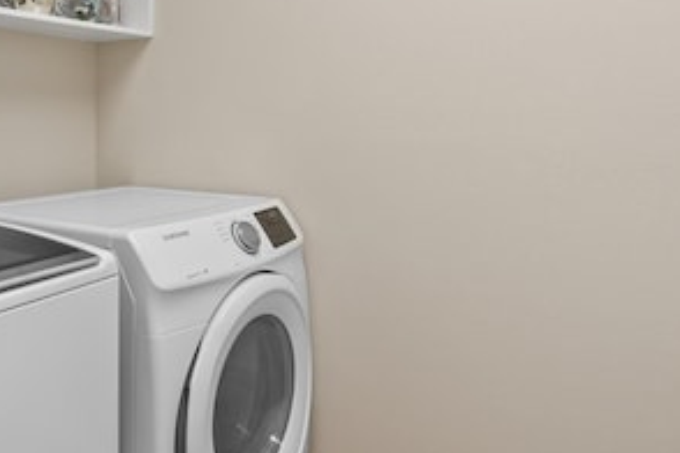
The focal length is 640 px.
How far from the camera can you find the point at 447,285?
5.51 ft

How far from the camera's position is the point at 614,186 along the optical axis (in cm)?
149

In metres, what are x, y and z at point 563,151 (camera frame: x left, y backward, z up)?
(-0.48, -1.52, 0.18)

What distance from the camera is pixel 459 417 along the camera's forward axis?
1.72 meters

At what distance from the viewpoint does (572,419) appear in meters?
1.61

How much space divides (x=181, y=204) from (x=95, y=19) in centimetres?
67

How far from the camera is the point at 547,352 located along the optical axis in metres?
1.61

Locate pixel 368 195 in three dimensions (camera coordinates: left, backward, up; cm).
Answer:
(-6, -173, 9)

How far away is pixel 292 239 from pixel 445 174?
422 millimetres

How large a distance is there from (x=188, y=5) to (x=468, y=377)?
1294 mm

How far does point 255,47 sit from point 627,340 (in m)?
1.15

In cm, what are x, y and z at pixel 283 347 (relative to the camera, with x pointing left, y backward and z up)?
(16, -176, -31)

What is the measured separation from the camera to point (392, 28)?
1.64 m

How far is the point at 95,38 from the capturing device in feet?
6.30

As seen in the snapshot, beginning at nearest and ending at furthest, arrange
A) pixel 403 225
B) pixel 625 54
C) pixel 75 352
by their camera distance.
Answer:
pixel 75 352
pixel 625 54
pixel 403 225

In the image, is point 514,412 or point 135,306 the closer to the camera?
point 135,306

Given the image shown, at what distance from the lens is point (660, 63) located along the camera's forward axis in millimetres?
1413

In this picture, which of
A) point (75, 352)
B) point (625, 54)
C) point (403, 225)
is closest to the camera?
point (75, 352)

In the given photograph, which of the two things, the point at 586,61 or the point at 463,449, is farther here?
the point at 463,449

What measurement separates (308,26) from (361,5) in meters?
0.16

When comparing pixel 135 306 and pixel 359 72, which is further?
pixel 359 72

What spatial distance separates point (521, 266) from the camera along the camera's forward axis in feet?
5.24

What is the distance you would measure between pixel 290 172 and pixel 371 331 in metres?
0.47
